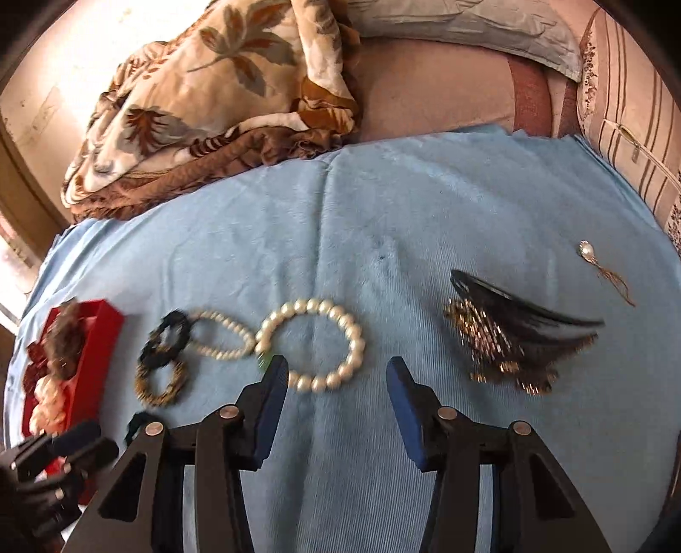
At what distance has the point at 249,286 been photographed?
0.204m

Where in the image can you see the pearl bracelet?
(315, 345)

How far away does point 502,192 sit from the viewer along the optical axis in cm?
20.2

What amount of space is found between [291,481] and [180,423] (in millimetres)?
95

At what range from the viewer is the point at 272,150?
0.317 m

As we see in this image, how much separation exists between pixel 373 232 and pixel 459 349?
114 millimetres

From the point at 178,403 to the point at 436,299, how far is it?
0.662 feet

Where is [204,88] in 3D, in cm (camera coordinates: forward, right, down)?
(21.9, -16.5, -25.8)

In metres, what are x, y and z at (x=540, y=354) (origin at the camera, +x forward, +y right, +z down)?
(0.095, 0.098, 0.029)

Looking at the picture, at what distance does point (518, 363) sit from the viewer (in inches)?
3.84

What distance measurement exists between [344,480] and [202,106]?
1.327ft

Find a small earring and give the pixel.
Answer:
(596, 264)

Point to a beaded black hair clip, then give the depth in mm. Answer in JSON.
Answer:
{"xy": [511, 336], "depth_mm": 103}

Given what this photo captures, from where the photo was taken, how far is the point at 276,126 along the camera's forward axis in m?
0.293

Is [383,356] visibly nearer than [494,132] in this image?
Yes

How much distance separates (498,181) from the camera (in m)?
0.211

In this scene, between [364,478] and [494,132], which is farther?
[494,132]

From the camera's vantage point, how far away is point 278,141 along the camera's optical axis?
30.6 centimetres

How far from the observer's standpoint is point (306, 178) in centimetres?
27.7

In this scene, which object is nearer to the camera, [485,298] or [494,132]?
[485,298]
